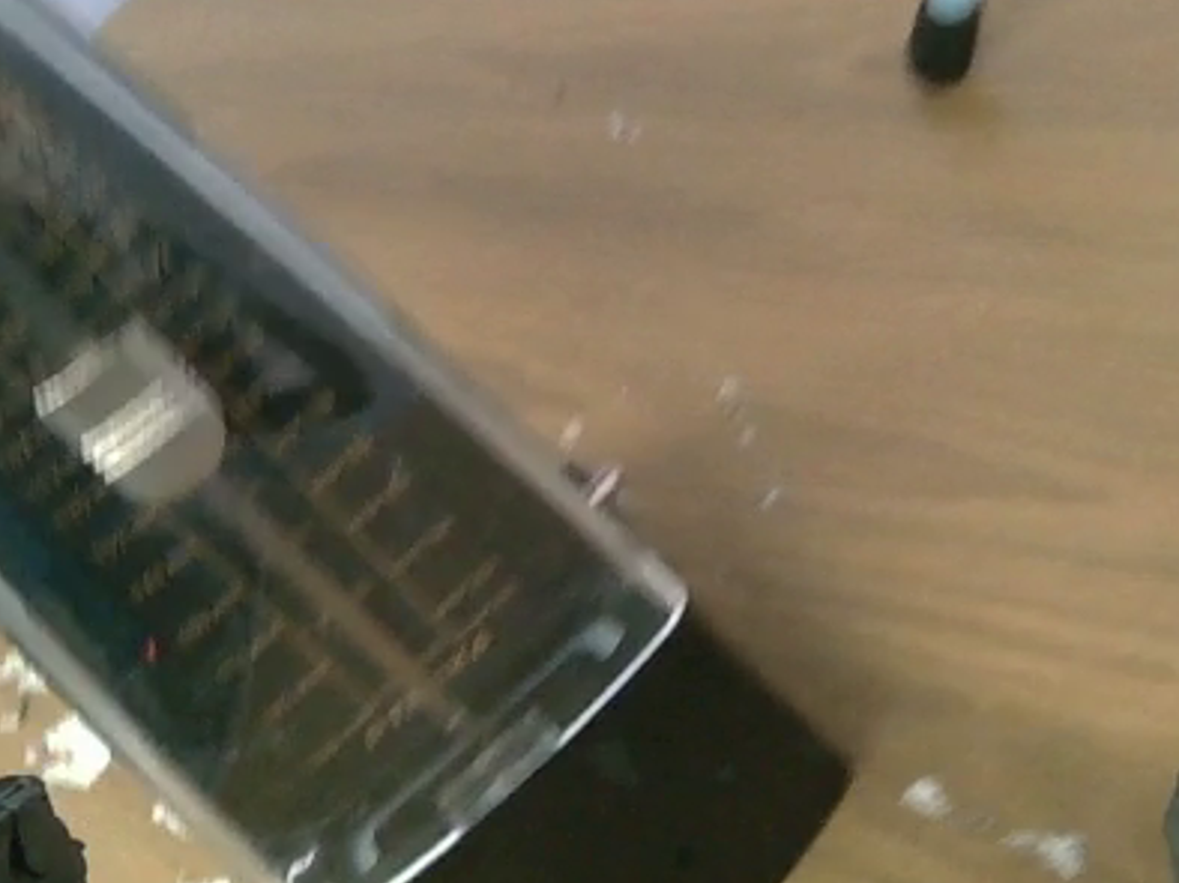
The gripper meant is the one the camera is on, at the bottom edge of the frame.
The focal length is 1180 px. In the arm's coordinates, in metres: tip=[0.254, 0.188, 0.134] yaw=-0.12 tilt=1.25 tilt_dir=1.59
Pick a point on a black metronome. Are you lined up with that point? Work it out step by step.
Black metronome: at (321, 591)
Spot straight below the gripper: below the picture
Gap right in the picture ≈ -0.062 m
Gap up in the picture ≈ 0.062 m
Picture right, in the arm's axes = (cos(yaw), sin(yaw)) = (cos(-0.12), sin(-0.12)) = (0.993, -0.120)
Picture up, in the arm's axes = (-sin(yaw), cos(yaw)) = (0.120, 0.993)
Move = gap right × picture right + gap up × picture up = -0.062 × (0.993, -0.120) + 0.062 × (0.120, 0.993) = (-0.054, 0.069) m
Goal = tip + move = (0.254, 0.188) + (-0.054, 0.069) = (0.200, 0.257) m
Length of the move = √((-0.054)² + 0.069²) = 0.088 m
Lined up (within 0.02 m)? 0.088 ≥ 0.02, so no
